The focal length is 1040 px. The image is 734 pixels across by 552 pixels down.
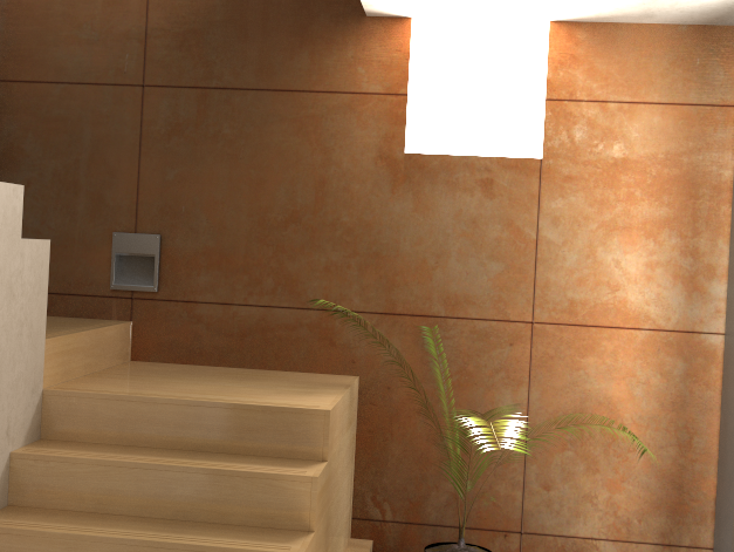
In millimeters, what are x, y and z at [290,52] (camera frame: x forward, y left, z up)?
(4626, 342, 1003)

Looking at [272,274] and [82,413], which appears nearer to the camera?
[82,413]

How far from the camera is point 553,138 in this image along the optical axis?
4.53 m

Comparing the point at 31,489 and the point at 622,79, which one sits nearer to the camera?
the point at 31,489

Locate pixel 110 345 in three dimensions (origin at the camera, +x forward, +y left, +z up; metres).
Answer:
(4.43, 1.10, -0.30)

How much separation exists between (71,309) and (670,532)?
2.83 m

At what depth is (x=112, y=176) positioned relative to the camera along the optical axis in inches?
186

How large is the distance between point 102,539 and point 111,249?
1818 mm

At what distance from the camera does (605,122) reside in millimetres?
4508

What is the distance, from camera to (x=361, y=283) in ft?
15.1

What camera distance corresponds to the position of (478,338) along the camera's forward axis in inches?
180

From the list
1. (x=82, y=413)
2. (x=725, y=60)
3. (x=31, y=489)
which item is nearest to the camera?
(x=31, y=489)

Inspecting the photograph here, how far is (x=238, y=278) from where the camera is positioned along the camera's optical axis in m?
4.67

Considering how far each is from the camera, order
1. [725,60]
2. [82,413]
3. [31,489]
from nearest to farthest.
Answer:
[31,489], [82,413], [725,60]

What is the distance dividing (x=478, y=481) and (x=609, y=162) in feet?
4.92

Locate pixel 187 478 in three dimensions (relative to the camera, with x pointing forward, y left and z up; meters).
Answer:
(3.43, 0.59, -0.67)

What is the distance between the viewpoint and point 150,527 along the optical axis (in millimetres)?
3324

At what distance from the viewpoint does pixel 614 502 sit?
4539 mm

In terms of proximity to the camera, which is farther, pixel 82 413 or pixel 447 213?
pixel 447 213

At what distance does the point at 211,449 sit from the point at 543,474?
161 cm

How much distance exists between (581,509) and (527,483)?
25cm

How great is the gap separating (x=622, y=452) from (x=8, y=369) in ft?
8.47

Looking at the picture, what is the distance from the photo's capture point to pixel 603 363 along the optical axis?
14.9 ft
